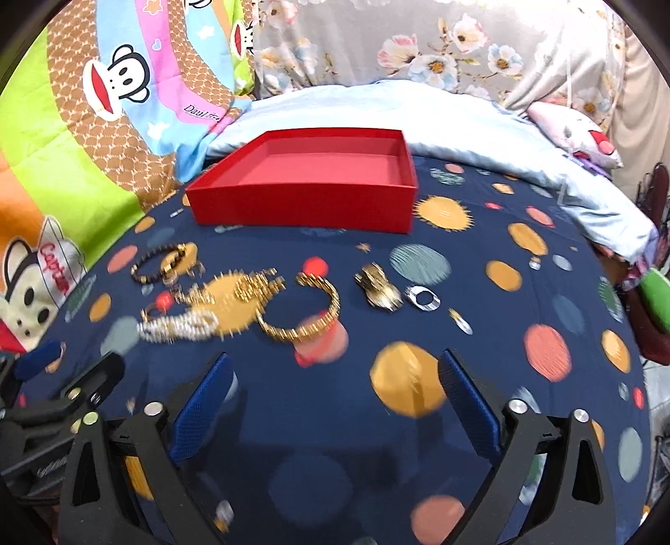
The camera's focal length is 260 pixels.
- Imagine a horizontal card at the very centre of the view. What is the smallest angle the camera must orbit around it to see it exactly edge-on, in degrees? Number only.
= 44
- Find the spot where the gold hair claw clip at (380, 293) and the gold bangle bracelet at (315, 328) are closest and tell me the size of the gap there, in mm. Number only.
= 16
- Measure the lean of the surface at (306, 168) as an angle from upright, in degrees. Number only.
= 90
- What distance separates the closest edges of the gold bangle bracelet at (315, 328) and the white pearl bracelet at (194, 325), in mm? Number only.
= 33
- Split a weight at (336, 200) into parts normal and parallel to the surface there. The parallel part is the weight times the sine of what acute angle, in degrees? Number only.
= 89
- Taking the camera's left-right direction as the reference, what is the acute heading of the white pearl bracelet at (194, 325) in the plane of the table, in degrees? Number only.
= 9
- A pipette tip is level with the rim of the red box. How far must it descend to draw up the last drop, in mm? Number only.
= 48
